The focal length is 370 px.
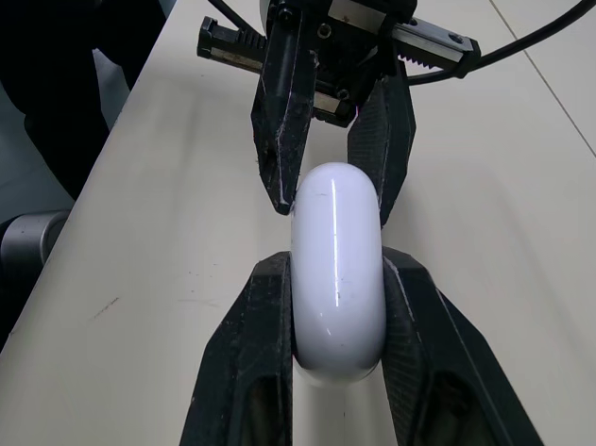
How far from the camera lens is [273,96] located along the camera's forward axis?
0.112 m

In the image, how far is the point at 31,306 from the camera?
19.1cm

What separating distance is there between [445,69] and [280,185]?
100 mm

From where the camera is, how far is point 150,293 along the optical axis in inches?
7.85

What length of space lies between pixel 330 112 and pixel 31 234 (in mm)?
218

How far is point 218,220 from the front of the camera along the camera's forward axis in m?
0.230

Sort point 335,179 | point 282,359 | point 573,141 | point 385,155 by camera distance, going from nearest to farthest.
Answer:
1. point 282,359
2. point 335,179
3. point 385,155
4. point 573,141

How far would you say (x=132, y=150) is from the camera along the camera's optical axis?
0.261m

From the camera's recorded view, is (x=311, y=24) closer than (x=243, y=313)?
No

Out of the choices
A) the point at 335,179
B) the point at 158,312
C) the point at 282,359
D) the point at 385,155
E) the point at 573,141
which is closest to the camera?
the point at 282,359

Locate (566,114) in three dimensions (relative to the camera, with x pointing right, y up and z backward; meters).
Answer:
(0.248, 0.100, -0.336)

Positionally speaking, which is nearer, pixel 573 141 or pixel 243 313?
pixel 243 313

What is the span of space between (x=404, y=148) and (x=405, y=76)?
0.035 meters

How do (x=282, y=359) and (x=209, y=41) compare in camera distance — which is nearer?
(x=282, y=359)

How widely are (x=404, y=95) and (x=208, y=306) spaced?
141 mm

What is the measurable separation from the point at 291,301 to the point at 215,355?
21 mm

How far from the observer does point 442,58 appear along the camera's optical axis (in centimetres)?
15.0

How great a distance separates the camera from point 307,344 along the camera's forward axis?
0.237ft

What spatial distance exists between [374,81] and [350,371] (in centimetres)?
11.6

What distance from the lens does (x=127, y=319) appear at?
0.625 feet

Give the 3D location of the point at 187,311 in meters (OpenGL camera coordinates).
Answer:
(-0.058, -0.047, -0.195)

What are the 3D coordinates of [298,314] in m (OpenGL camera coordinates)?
(0.000, -0.019, -0.075)

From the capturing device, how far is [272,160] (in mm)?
108
